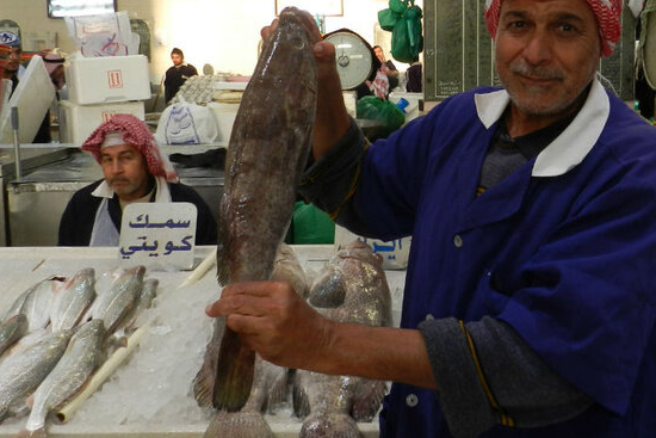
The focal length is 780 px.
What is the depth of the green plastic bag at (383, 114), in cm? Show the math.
Edges: (356, 114), (405, 114)
Real size: about 27.0 cm
Apparent size = 405 - 356 = 49 px
Distance = focal length * real size / apparent size = 780 * 27.0 / 49 = 429.8 cm
